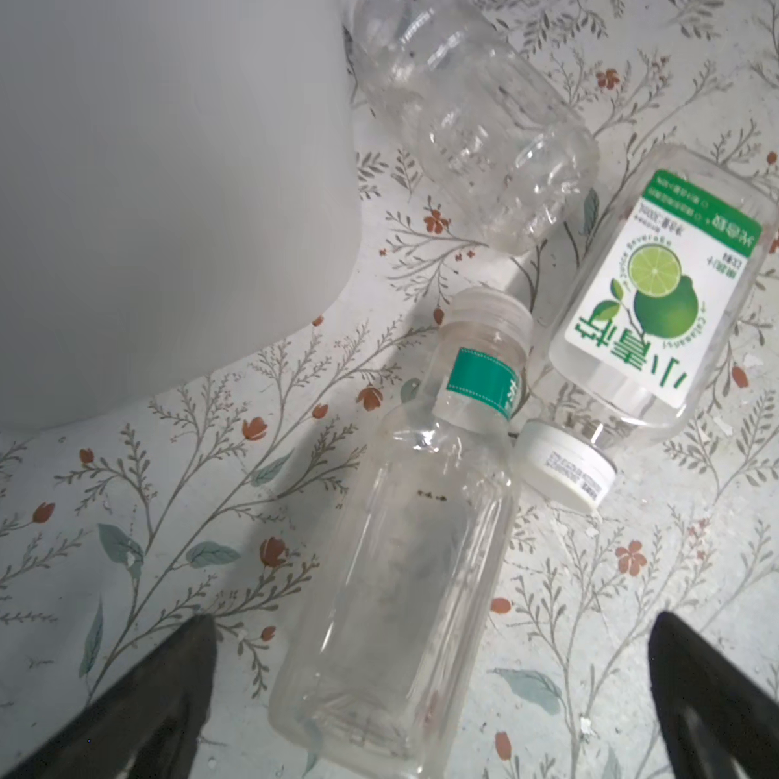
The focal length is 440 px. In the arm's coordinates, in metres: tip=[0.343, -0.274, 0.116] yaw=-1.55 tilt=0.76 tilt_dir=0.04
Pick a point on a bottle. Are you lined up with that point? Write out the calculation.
Bottle: pixel (370, 685)
Where the gripper would land if lowered straight down: (427, 609)
Error right in the picture ≈ -0.016 m
Error up in the picture ≈ -0.019 m
Picture right, in the arm's axes = (cos(yaw), sin(yaw)) = (cos(-1.55), sin(-1.55)) = (0.021, -1.000)
Picture up, in the arm's axes = (-sin(yaw), cos(yaw)) = (1.000, 0.021)
Move = error right × picture right + error up × picture up = -0.016 × (0.021, -1.000) + (-0.019) × (1.000, 0.021) = (-0.019, 0.016) m
New position = tip + move = (0.343, -0.274) + (-0.019, 0.016) = (0.324, -0.258) m
Distance to move = √((-0.019)² + 0.016²) = 0.025 m
Lined up (within 0.02 m)? 0.025 ≥ 0.02, so no
